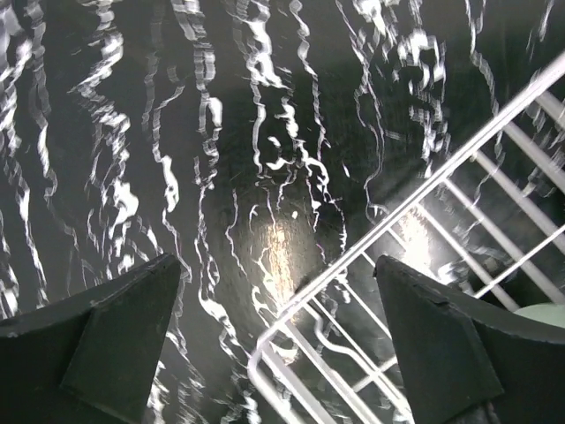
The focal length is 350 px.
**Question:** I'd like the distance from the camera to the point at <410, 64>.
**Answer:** About 28.2 cm.

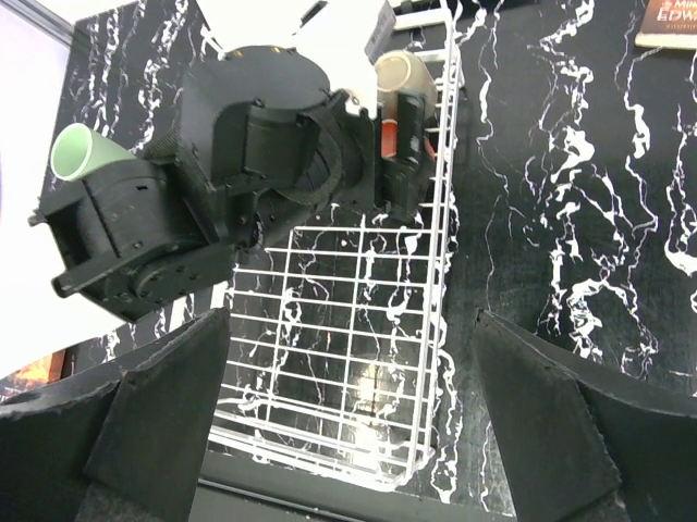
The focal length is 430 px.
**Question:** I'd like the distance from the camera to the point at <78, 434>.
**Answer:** About 6.9 cm.

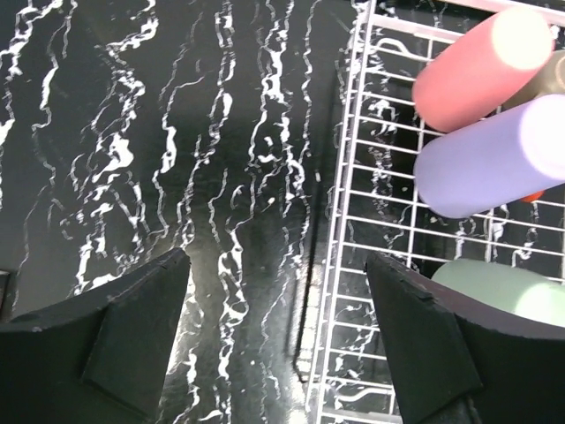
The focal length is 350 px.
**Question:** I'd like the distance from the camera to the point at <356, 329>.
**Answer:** About 37.8 cm.

